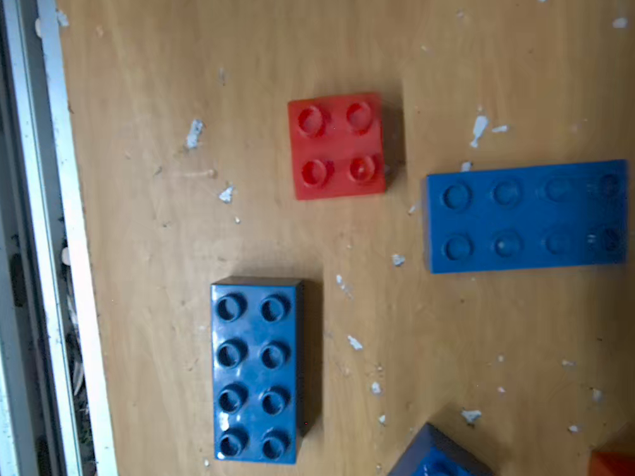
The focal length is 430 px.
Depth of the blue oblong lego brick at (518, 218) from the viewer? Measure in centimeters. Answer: 14.1 centimeters
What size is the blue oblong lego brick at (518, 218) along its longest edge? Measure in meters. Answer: 0.064 meters
